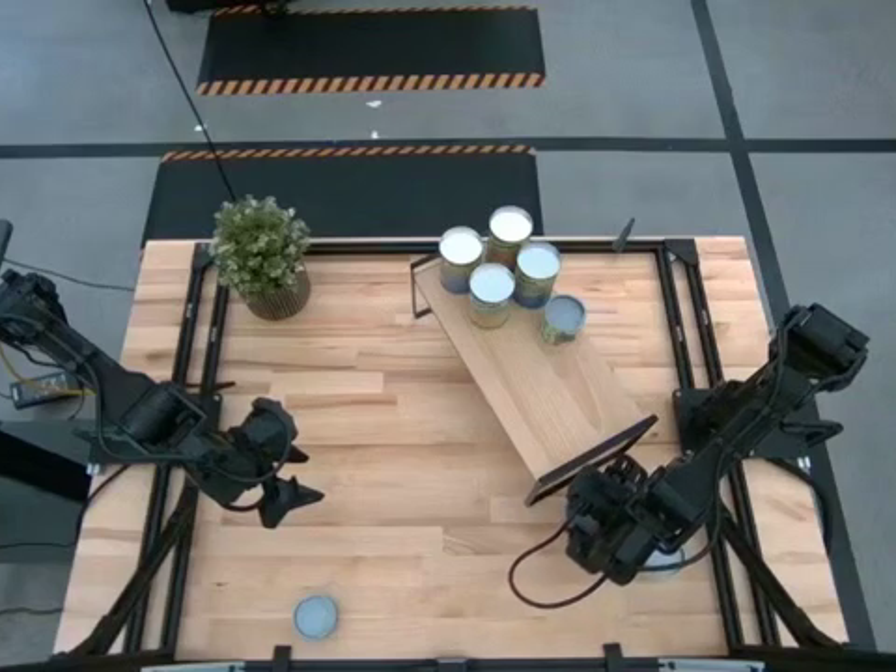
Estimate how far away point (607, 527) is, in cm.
85.3
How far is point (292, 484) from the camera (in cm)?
73.9
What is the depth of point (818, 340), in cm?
66.8
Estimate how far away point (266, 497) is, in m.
0.731
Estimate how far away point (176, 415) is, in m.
0.687
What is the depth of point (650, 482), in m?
0.733
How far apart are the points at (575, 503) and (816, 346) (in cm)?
35.8
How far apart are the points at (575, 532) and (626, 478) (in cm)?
11.8
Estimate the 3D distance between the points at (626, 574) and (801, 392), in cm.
29.7
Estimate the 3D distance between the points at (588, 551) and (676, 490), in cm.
18.8
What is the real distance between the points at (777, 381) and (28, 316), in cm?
84.7
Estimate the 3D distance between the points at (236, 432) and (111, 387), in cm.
15.6
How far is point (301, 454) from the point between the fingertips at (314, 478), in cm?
4.2
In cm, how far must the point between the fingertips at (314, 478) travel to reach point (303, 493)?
7.3
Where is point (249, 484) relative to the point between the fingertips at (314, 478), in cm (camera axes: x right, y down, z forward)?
-6.8, -1.2, -7.9
